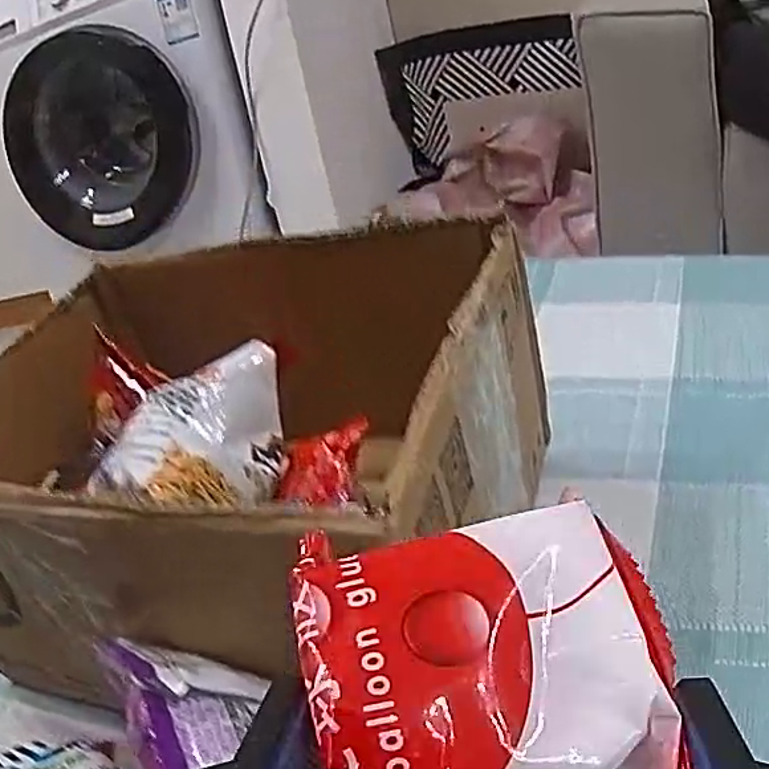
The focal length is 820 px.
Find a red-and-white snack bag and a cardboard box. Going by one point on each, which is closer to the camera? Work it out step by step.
Red-and-white snack bag: at (487, 674), depth ~ 10.4 cm
Cardboard box: at (405, 326), depth ~ 30.6 cm
Compare the depths: 10.4 < 30.6
Closer to the camera: red-and-white snack bag
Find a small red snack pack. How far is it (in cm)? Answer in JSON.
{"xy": [317, 464], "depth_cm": 28.7}
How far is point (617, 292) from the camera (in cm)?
44.4
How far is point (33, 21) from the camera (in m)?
1.224
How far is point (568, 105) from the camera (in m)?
1.735
